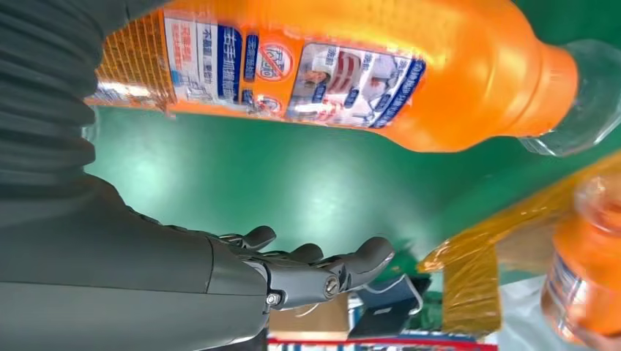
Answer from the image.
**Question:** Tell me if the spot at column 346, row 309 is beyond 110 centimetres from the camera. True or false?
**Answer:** false

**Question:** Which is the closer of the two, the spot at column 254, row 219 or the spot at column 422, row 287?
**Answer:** the spot at column 254, row 219

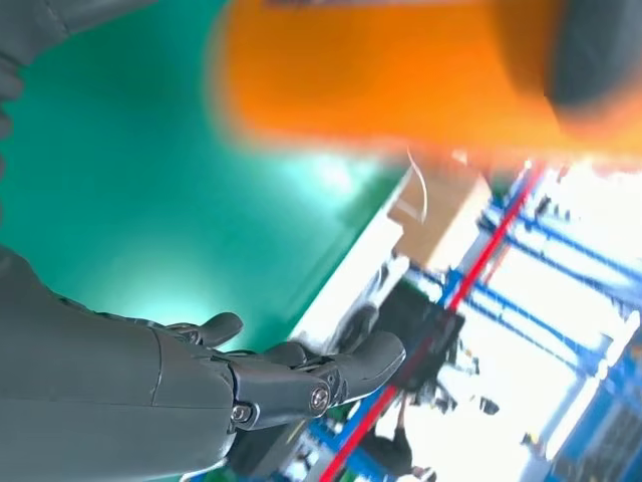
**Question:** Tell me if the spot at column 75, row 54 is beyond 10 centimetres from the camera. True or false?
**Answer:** true

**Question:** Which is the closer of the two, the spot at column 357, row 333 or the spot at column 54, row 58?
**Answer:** the spot at column 54, row 58

